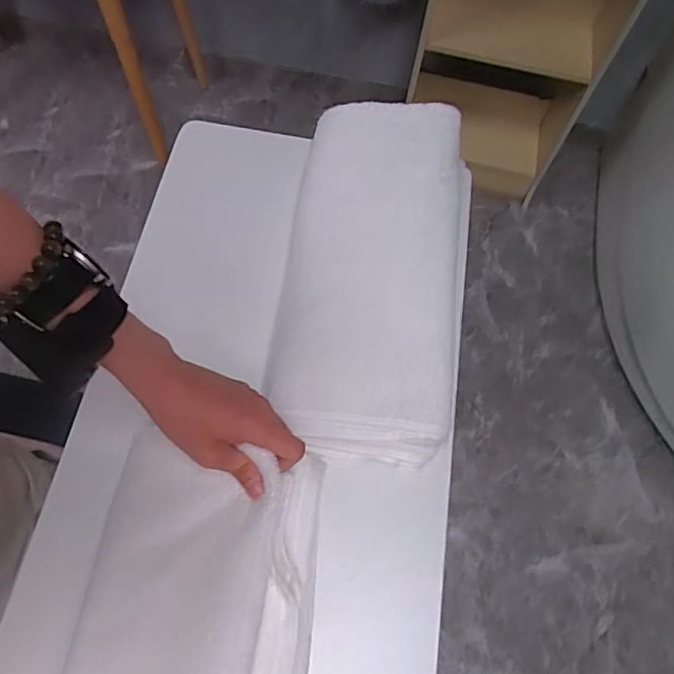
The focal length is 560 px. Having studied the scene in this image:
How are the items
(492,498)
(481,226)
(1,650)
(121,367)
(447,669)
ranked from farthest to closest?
(481,226) → (492,498) → (447,669) → (1,650) → (121,367)

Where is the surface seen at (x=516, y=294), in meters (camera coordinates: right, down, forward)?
(0.498, -0.117, 1.542)

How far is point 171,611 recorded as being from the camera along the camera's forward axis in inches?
16.31

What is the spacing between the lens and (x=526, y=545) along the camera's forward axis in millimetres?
1272

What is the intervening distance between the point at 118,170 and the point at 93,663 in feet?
4.835

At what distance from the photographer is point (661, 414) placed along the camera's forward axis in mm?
1410

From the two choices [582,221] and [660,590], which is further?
[582,221]

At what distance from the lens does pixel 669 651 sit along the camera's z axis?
3.932ft

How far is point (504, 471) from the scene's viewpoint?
1.334m

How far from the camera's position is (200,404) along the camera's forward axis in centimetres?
41.8

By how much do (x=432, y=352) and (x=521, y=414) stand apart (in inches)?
37.12

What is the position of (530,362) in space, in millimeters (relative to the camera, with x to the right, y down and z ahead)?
(504, 67, 1452)

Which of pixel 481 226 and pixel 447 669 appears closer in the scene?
pixel 447 669

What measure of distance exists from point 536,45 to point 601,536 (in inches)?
45.25

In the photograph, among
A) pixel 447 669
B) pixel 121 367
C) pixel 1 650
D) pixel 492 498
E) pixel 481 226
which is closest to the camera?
pixel 121 367

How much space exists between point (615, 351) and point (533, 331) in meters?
0.225

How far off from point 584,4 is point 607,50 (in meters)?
0.181

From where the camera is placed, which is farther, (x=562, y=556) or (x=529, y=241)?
(x=529, y=241)

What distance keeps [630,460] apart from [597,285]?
487mm

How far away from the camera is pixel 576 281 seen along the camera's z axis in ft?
5.163

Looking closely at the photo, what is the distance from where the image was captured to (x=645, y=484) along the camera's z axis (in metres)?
1.351

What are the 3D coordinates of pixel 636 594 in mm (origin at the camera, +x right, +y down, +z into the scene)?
(671, 578, 1250)

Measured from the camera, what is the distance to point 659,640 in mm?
1206
